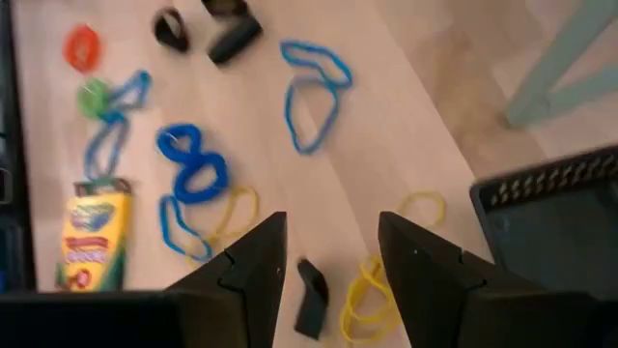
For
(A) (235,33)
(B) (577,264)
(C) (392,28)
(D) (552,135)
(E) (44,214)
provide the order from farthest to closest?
(E) (44,214) > (A) (235,33) > (C) (392,28) > (D) (552,135) > (B) (577,264)

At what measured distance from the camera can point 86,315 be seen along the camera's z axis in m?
0.033

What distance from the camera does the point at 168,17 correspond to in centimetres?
34.2

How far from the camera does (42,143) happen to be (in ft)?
1.196

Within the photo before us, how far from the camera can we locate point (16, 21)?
429 mm

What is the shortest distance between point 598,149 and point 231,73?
11.13 inches

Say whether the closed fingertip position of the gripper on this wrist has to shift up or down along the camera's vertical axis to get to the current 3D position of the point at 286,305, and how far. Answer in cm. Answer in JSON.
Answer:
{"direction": "down", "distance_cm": 8.6}

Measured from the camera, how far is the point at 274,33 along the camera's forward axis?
30.3 centimetres

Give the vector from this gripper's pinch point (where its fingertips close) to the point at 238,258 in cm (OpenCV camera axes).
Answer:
(-2.6, 0.1, -3.9)

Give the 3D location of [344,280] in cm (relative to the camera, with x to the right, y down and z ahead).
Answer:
(2.8, 8.2, 23.8)

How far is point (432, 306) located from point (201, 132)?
0.274 metres

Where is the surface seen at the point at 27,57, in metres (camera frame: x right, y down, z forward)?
(-0.364, -0.149, 0.405)

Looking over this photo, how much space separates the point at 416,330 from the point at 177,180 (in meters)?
0.260

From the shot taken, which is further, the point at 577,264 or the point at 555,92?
the point at 555,92

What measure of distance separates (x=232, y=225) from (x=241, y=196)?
26 millimetres

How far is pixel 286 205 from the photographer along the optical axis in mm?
264

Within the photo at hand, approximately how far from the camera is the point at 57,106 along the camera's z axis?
37.0 cm

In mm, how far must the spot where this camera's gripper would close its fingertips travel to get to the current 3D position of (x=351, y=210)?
141

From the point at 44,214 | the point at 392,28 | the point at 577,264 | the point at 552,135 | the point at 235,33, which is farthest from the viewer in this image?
the point at 44,214

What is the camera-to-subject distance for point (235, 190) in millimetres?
280

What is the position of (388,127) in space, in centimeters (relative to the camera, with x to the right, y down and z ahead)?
(6.5, -3.7, 25.3)

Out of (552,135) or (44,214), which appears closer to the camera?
(552,135)

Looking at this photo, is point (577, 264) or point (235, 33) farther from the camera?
point (235, 33)

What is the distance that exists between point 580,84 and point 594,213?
0.300ft

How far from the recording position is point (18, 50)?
41.5 centimetres

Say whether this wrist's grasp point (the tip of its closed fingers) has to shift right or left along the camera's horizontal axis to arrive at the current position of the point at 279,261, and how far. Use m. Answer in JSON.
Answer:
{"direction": "left", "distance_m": 0.018}

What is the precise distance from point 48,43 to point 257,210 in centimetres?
37.3
